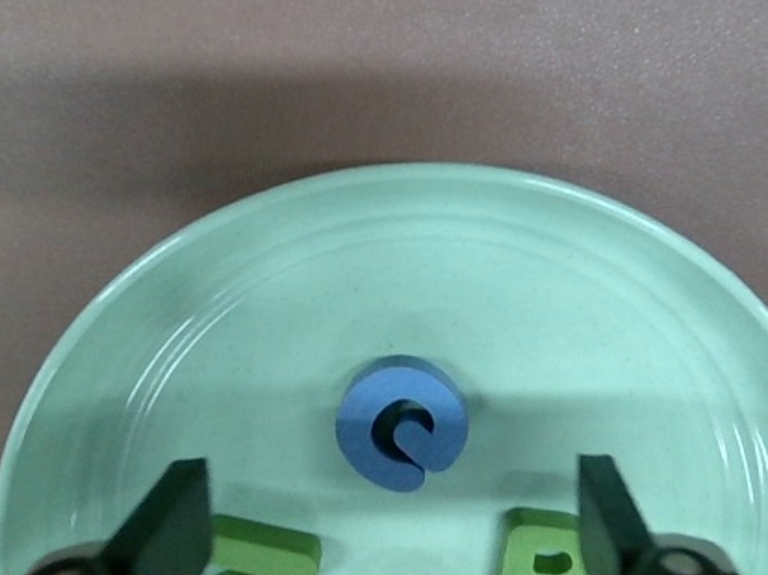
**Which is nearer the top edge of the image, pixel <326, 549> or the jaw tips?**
The jaw tips.

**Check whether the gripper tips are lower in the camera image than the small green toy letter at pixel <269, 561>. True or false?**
False.

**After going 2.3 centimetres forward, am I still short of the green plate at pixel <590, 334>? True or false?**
False.

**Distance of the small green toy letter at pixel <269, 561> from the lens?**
17.8 centimetres.

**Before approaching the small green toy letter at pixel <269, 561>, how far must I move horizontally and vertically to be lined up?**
3.1 centimetres left, then 2.8 centimetres down.

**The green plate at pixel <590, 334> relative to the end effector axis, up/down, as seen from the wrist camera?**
3.0 centimetres up.

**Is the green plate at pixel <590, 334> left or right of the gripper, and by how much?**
4.7 centimetres right.

